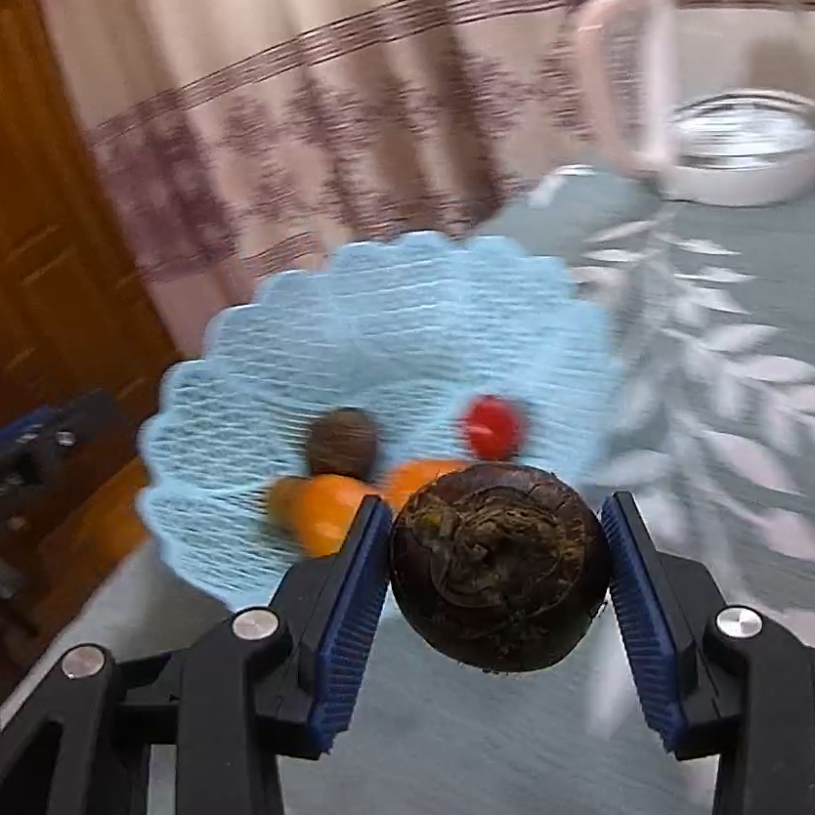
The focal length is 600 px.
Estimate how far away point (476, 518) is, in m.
0.104
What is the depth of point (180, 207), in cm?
126.8
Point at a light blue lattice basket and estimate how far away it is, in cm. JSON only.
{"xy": [269, 337], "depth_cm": 30.5}
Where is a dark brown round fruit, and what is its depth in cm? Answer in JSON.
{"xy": [500, 569], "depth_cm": 10.1}
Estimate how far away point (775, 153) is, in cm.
36.8
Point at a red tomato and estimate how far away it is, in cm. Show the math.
Pixel: (493, 425)
Edges: (459, 428), (526, 428)
Span in the image = 526 − 459 = 67 px
Real span ≈ 2.9 cm
Distance from the camera = focal length × real span ÷ span in the image = 600 × 2.9 ÷ 67 = 26.0 cm
